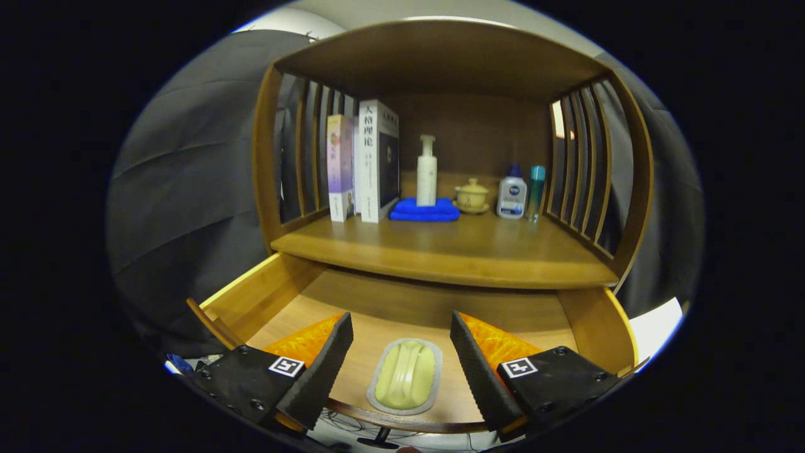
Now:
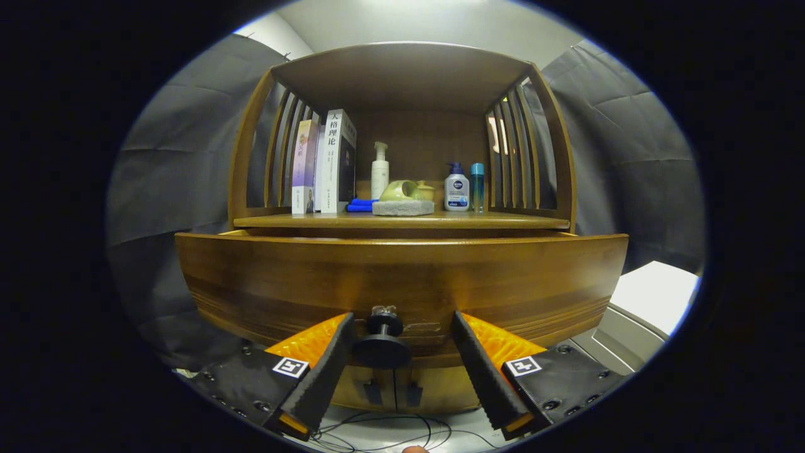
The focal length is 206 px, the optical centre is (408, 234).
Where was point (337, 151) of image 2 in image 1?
[375, 153]
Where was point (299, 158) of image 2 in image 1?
[333, 161]
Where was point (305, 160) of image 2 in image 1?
[340, 162]
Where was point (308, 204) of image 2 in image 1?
[348, 209]
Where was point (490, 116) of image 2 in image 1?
[557, 106]
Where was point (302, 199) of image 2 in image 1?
[341, 206]
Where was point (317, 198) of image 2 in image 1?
[357, 202]
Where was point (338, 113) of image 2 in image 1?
[372, 105]
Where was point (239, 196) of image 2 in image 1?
[269, 217]
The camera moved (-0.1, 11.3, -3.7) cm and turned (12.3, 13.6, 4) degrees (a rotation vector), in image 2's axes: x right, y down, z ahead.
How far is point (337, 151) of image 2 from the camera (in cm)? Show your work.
Same point in image 1: (375, 153)
Lens distortion: too large to triangulate
Depth ~ 37.5 cm
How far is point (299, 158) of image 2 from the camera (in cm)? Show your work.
Same point in image 1: (333, 161)
Lens distortion: too large to triangulate
Depth ~ 36.1 cm
